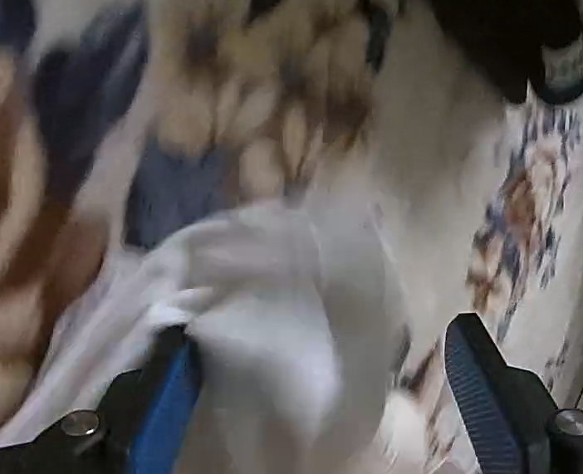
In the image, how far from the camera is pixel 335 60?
187 millimetres

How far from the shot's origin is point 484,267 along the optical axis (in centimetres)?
33.0

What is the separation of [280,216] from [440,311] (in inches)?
6.70

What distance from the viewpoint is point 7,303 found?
119 millimetres

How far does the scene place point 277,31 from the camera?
0.164 metres

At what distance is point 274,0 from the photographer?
159mm

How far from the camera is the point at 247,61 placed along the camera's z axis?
0.519 feet

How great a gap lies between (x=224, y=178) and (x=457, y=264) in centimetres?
18.7

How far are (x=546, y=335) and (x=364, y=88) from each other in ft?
1.332

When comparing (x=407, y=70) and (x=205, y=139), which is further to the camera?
(x=407, y=70)

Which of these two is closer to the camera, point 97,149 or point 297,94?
point 97,149

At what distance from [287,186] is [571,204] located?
1.219 ft

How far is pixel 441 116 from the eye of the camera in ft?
0.828

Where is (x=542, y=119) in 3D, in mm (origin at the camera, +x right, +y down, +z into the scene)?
(190, -86, 346)

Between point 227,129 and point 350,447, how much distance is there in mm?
107

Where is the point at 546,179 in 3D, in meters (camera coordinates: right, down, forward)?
(0.205, -0.043, 0.373)

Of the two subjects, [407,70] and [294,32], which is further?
[407,70]

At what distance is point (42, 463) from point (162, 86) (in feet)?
0.346

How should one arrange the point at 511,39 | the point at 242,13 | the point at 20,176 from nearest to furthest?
the point at 20,176, the point at 242,13, the point at 511,39

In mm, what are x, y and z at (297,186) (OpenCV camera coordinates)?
(2, -19, 188)

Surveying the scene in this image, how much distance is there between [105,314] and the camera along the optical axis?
13.6 centimetres

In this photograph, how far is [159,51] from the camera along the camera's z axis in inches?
5.33

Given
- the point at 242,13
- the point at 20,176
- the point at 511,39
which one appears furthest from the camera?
the point at 511,39
